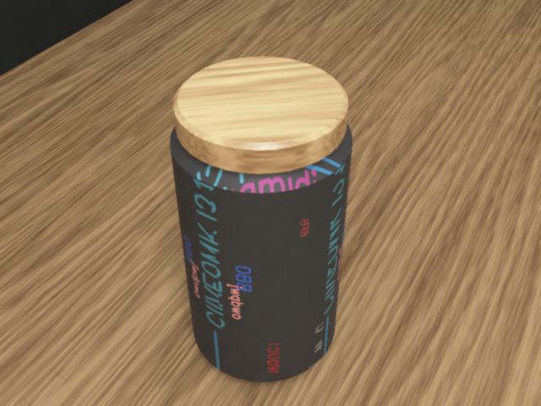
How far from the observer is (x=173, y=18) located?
0.678 m

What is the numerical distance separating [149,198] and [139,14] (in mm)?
309

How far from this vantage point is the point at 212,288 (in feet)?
0.967

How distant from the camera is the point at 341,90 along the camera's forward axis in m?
0.270

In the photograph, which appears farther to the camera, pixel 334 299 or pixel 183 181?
pixel 334 299

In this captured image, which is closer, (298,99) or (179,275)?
(298,99)

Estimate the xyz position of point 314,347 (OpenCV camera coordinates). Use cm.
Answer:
(2.2, 7.3, 32.7)

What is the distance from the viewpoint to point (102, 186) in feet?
1.515

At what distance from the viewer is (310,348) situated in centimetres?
32.5

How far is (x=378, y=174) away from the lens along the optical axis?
47.1cm

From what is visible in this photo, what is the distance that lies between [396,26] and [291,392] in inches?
17.56

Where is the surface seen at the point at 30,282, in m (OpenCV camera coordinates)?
(-0.145, 0.048, 0.391)

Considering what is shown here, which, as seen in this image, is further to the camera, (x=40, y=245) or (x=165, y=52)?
(x=165, y=52)

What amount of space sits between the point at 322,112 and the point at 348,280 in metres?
0.160

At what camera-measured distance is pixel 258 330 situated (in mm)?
303

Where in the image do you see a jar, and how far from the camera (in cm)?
(262, 211), 25.6 cm

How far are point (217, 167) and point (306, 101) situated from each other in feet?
0.151

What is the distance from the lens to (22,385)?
33.5cm
